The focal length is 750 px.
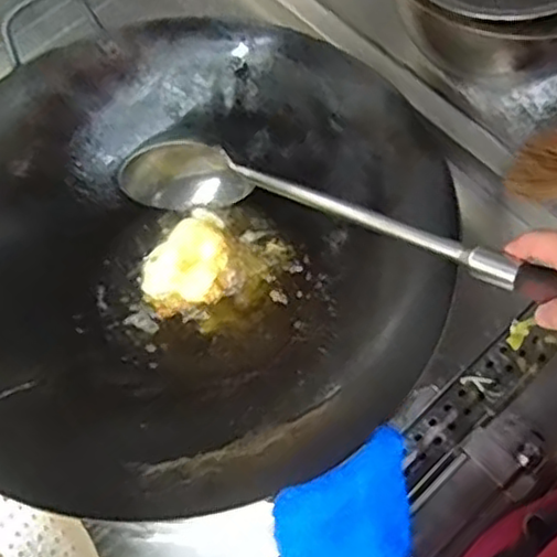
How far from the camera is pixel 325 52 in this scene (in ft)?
2.473

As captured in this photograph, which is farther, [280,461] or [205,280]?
[205,280]

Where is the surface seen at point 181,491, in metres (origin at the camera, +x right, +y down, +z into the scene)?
(-0.071, 0.157, 0.558)

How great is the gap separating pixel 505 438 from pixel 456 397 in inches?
4.81

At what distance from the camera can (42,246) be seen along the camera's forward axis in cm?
77.2

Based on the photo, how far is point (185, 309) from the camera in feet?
2.504

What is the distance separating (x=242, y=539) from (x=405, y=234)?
33.9 centimetres

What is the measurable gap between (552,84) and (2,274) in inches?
24.66

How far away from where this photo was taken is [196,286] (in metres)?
0.764

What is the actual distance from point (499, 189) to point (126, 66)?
1.405ft

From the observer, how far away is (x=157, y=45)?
79.7cm

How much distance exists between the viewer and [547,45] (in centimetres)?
74.4

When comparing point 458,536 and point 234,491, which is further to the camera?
point 458,536

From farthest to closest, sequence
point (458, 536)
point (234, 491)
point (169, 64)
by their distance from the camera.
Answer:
point (169, 64)
point (458, 536)
point (234, 491)

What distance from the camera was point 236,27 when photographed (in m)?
0.790

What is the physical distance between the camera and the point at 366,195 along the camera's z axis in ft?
2.492

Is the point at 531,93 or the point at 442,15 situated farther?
the point at 531,93

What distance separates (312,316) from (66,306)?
9.58 inches

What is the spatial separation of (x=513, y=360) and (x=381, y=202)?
223mm

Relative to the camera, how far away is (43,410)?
67.4 centimetres

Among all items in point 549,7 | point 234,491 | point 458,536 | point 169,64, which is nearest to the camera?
point 234,491

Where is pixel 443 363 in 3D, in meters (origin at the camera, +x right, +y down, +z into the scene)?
(0.175, 0.090, 0.774)

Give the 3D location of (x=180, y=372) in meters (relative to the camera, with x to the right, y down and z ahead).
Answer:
(-0.094, 0.091, 0.735)
